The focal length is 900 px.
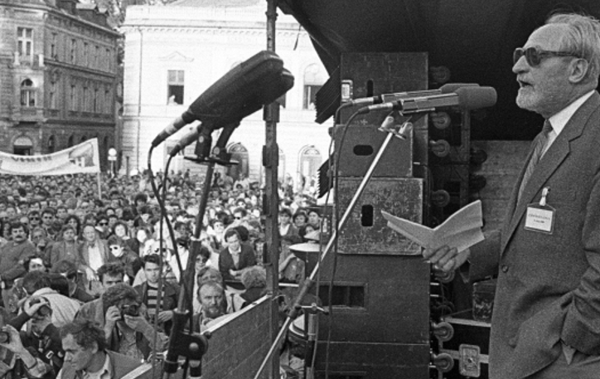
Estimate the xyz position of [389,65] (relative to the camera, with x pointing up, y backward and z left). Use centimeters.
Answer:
(85, -612, -61)

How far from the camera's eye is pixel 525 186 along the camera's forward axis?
2.79 m

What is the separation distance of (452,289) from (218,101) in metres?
5.62

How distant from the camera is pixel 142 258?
9364 millimetres

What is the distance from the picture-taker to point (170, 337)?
2.54 meters

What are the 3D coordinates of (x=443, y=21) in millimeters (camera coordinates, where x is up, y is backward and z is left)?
(1091, -5787, -932)

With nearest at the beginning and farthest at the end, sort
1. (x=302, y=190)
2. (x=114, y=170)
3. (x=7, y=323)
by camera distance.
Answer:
(x=7, y=323), (x=302, y=190), (x=114, y=170)

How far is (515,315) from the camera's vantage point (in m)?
2.68

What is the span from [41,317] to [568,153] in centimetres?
483

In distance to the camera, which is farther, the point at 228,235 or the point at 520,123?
the point at 228,235

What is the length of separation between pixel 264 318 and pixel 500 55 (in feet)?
10.5

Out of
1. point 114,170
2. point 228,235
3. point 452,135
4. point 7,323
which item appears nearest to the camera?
point 7,323

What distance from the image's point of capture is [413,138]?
601 centimetres

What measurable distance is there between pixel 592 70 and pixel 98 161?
58.0 feet

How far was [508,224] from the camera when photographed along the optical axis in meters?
2.82

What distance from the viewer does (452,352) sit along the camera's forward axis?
21.6ft

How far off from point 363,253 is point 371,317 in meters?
0.43

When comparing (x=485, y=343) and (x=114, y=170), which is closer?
(x=485, y=343)

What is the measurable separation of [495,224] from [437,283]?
179 centimetres

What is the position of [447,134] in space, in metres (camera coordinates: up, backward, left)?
(0.48, -7.81, -1.29)

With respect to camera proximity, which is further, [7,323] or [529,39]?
[7,323]

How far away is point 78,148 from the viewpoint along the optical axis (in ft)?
64.2

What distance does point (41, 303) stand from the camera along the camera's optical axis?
6.65 metres
